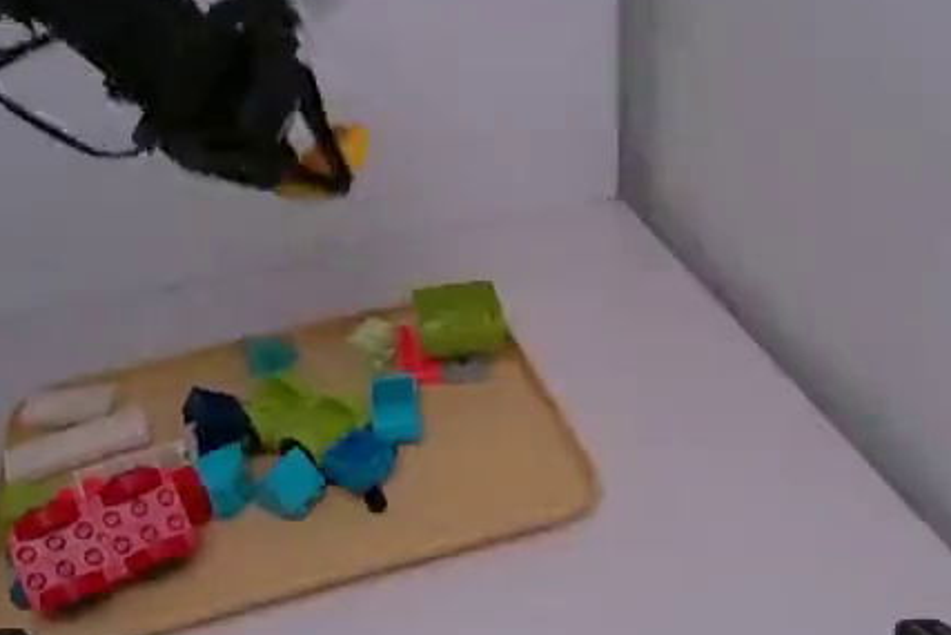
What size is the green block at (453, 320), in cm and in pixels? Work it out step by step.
Physical span ≈ 6.1 cm
Opposite edges: (419, 324), (501, 315)
Apparent span = √((501 - 419)² + (324 - 315)²) = 82 px
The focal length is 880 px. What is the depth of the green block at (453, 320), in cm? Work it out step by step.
Distance = focal length · physical span / apparent span = 880 · 6.1 / 82 = 65.5 cm
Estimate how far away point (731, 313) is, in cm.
73.6
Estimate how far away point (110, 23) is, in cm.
40.4
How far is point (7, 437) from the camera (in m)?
0.64
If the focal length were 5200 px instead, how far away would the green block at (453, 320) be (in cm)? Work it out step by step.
Distance = focal length · physical span / apparent span = 5200 · 6.1 / 82 = 386.8 cm
